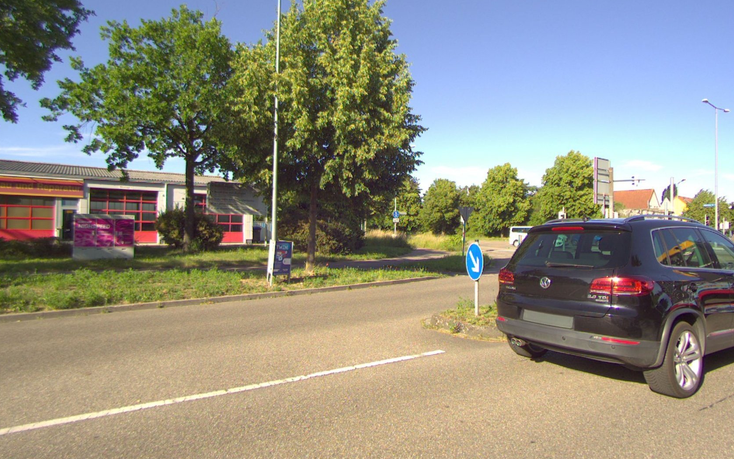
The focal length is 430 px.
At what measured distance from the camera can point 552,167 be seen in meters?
62.5

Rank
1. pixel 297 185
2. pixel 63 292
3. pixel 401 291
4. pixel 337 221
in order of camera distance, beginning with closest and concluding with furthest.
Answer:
pixel 63 292, pixel 401 291, pixel 297 185, pixel 337 221

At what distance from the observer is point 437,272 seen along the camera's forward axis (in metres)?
16.3

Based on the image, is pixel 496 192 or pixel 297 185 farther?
pixel 496 192

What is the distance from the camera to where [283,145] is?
12.3m

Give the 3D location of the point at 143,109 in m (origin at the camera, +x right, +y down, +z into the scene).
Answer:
(-8.63, -4.43, 16.28)

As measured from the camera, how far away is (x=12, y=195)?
24.5m

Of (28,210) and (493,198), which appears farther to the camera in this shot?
(493,198)

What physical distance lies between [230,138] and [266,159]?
1181 mm

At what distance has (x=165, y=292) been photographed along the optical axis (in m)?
9.51

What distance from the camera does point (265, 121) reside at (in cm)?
1401

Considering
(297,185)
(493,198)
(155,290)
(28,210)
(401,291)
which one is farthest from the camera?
(493,198)

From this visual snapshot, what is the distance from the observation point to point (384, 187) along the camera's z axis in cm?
1406

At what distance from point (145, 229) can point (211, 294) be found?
71.8ft

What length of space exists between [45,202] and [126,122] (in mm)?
14257

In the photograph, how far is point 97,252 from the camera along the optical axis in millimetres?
15926

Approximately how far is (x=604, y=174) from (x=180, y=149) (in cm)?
3065

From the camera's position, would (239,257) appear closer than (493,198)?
Yes

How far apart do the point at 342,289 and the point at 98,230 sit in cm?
1056

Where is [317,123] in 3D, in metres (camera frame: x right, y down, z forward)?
(-1.40, -2.84, 11.94)

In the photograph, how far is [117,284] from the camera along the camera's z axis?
980 centimetres

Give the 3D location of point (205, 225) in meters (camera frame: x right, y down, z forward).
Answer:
(-7.50, -0.16, 19.71)

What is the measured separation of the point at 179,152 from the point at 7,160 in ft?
59.6
